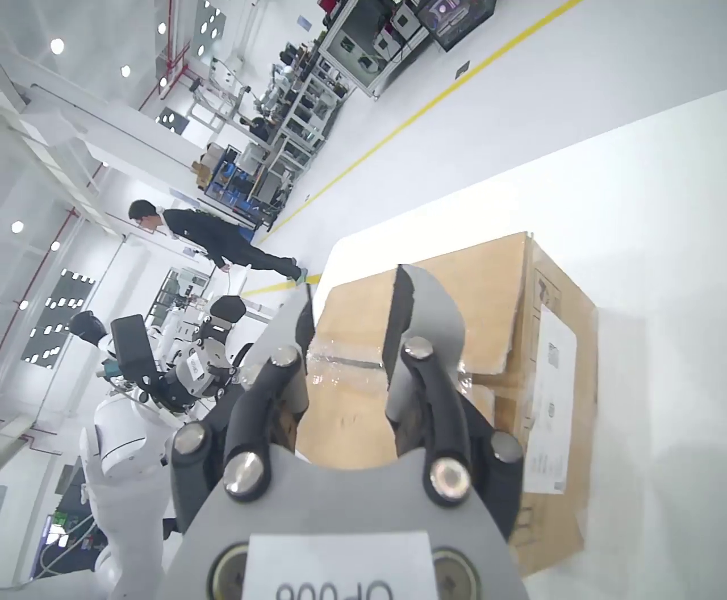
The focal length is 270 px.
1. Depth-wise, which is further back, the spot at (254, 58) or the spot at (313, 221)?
the spot at (254, 58)
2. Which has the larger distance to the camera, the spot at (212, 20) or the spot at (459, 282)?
the spot at (212, 20)
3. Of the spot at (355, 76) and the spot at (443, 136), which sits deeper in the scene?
the spot at (355, 76)
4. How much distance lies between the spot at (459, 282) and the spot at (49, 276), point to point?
26 ft
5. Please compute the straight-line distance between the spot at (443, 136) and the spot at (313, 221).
6 ft
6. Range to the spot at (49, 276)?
17 ft
